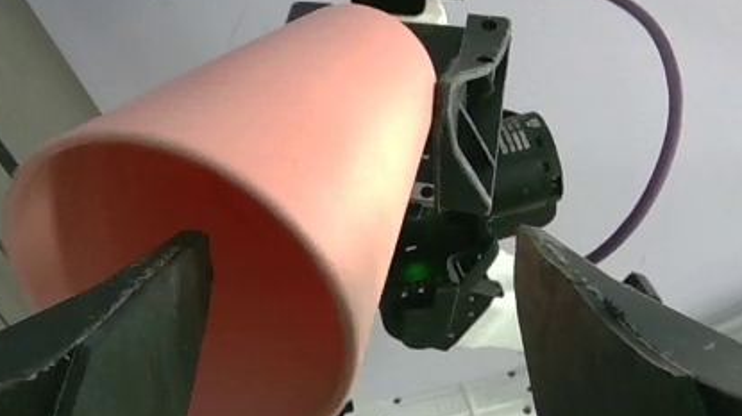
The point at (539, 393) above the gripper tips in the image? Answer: no
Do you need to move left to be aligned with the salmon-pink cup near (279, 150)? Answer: yes
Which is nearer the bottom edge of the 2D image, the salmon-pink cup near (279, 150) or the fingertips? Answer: the fingertips
